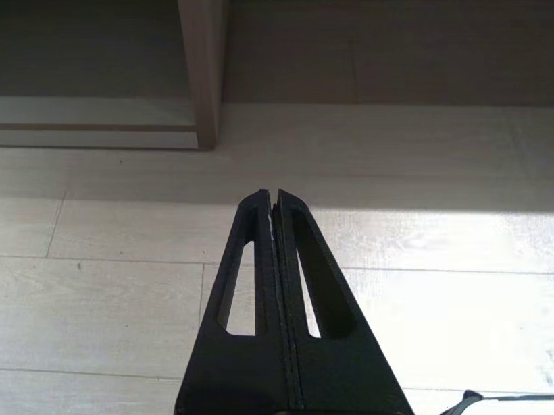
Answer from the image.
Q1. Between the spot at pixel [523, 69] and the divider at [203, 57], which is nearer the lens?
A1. the divider at [203, 57]

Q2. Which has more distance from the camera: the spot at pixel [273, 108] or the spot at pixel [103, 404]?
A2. the spot at pixel [273, 108]

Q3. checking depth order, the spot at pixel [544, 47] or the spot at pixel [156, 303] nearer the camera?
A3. the spot at pixel [156, 303]

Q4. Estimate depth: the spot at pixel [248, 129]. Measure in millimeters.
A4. 927 mm

